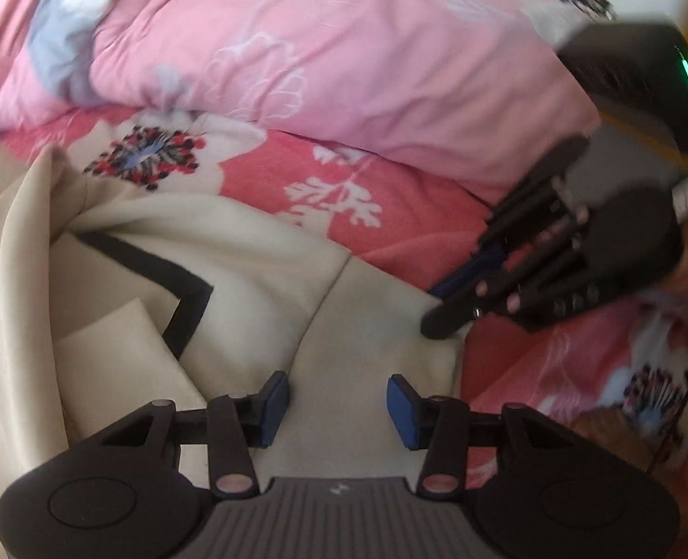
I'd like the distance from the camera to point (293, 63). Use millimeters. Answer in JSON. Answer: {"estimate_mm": 216}
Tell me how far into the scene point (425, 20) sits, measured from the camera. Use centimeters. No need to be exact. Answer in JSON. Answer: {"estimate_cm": 18}
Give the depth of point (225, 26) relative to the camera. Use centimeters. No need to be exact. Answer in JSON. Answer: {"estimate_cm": 21}
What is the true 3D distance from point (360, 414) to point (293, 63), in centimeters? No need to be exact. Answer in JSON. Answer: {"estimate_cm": 23}
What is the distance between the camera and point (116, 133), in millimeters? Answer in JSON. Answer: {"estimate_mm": 282}
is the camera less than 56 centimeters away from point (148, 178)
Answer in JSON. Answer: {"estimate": true}
